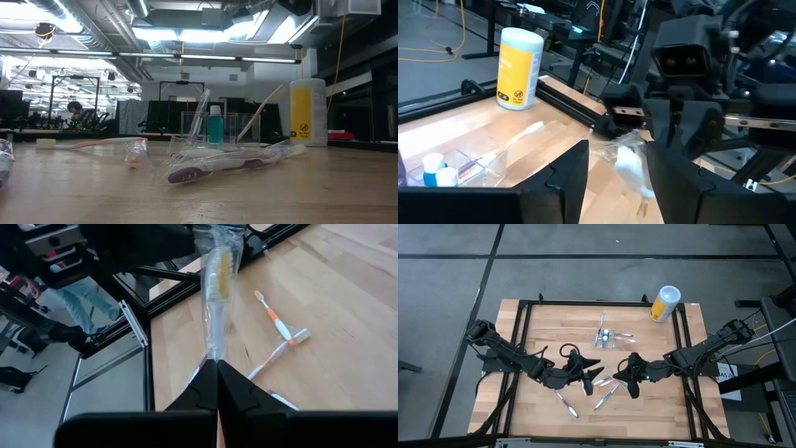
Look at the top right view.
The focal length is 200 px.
From where this photo was taken, how far away is the point at [585, 152], in cm? Tell me briefly. About 9.1 centimetres from the camera.
From where this photo was taken, how far away is the point at [505, 61], in cm? Tell me briefly. About 53.3 centimetres from the camera.
From where this photo was taken, how far away is the point at [643, 166], in cm? Tell me briefly. About 20.5 centimetres from the camera.
From where this photo was taken, how far away is the point at [608, 25], in cm? Tell me briefly. About 104.3 centimetres from the camera.
From where this photo was taken, how far away is the point at [783, 100], in cm? Tell me briefly. About 15.8 centimetres from the camera.
From where this photo was taken, how far away is the point at [550, 54], in cm? Tell me briefly. About 363.1 centimetres from the camera.
Depth estimate for the point at [552, 48], please. Give it in cm. Tell me briefly. I'd estimate 372.6 centimetres.
